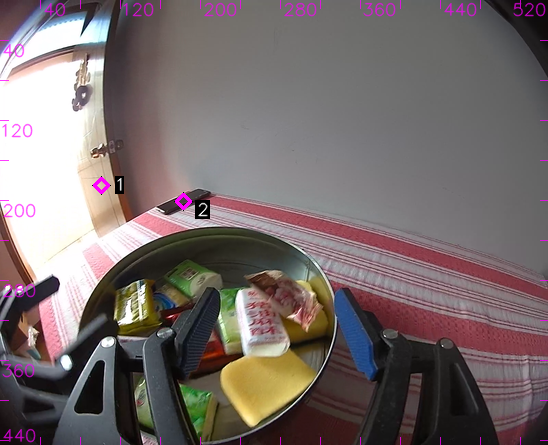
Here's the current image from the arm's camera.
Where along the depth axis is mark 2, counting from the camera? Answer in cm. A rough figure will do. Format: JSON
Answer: {"estimate_cm": 55}
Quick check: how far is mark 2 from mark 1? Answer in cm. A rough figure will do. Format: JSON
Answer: {"estimate_cm": 59}
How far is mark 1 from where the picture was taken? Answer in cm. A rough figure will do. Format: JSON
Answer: {"estimate_cm": 71}
